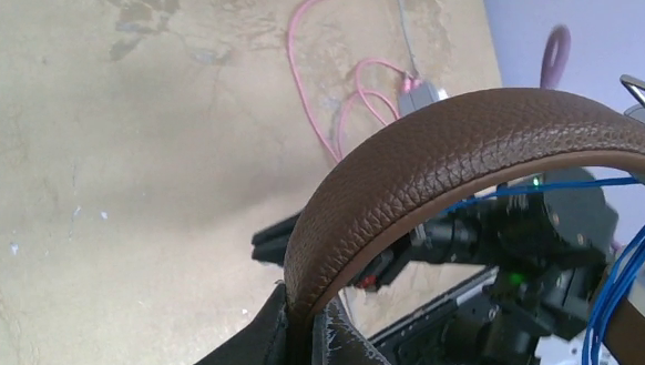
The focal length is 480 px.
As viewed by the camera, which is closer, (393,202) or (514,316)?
(393,202)

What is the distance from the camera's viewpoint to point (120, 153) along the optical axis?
43.6cm

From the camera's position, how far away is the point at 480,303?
0.677 meters

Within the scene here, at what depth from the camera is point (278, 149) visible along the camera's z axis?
528mm

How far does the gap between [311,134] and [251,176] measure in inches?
3.67

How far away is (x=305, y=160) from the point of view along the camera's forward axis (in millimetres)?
546

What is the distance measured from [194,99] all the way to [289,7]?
164mm

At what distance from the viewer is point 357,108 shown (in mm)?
597

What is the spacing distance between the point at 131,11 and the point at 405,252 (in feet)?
1.105

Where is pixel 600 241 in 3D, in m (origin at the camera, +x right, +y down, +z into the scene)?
(0.178, 0.038, 0.297)

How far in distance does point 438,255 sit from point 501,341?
24.7 cm

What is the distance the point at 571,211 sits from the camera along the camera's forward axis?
11.62 inches

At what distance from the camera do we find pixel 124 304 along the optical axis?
42.4 centimetres

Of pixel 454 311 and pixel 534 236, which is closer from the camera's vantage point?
pixel 534 236

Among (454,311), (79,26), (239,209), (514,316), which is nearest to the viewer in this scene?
(514,316)

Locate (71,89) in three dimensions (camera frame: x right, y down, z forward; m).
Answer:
(-0.216, -0.079, 0.419)

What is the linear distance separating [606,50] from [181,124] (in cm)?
59.2

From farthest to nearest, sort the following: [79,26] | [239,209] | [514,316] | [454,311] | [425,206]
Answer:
[454,311]
[239,209]
[79,26]
[514,316]
[425,206]

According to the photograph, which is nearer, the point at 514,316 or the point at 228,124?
the point at 514,316

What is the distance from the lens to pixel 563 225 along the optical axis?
0.289 meters

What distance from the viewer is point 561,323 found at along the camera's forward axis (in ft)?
1.179

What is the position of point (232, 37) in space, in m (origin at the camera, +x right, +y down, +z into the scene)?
(-0.094, -0.151, 0.511)

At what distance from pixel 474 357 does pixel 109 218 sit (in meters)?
0.445
